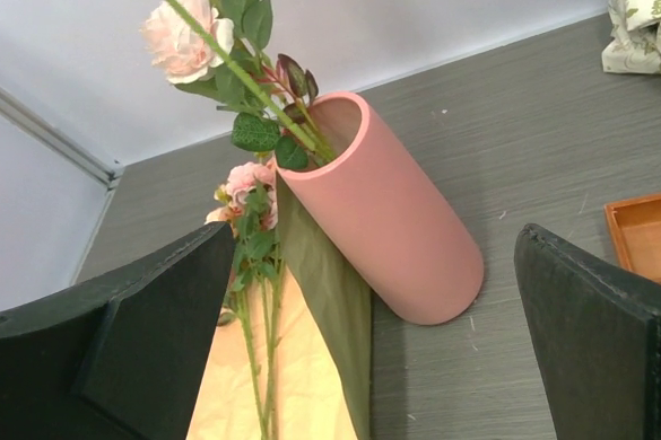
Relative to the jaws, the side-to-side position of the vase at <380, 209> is 0.004 m to the right.
